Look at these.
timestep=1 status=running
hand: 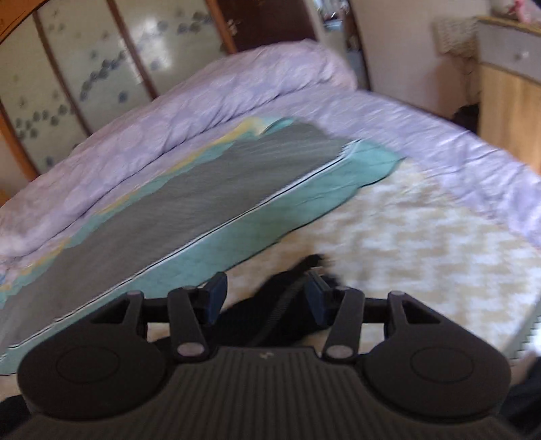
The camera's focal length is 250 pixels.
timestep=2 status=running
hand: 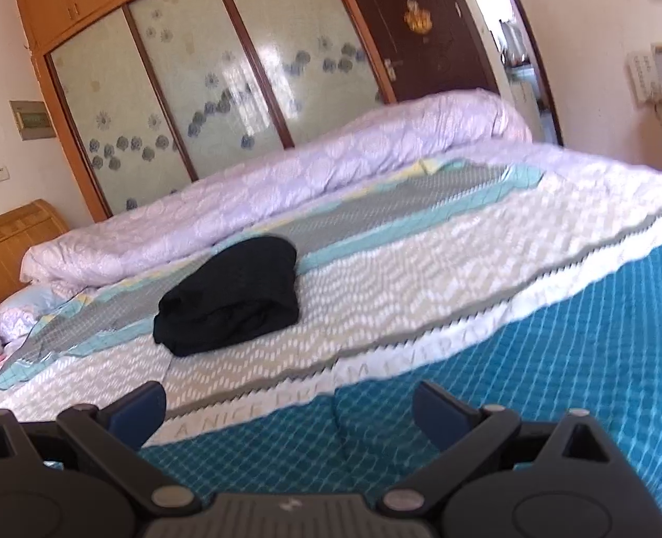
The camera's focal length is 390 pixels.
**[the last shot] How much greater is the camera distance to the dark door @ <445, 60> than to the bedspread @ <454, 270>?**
1.97 meters behind.

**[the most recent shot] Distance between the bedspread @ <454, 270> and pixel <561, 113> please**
Roughly 2.00 meters.

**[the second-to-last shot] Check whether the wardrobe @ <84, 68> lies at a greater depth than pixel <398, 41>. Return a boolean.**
true

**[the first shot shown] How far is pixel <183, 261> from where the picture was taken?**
It's roughly 0.38 meters from the lens.

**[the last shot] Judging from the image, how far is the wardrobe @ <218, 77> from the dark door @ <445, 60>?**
I'd say 1.57 meters.

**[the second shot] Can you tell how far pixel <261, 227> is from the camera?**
I'd estimate 1.05 meters.

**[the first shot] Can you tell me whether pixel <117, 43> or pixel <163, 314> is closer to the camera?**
Pixel <163, 314> sits closer.

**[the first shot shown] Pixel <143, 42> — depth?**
It's 1.46 meters away.

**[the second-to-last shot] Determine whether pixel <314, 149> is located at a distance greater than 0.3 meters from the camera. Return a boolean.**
true

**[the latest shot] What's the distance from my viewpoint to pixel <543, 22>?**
1.56 meters from the camera.

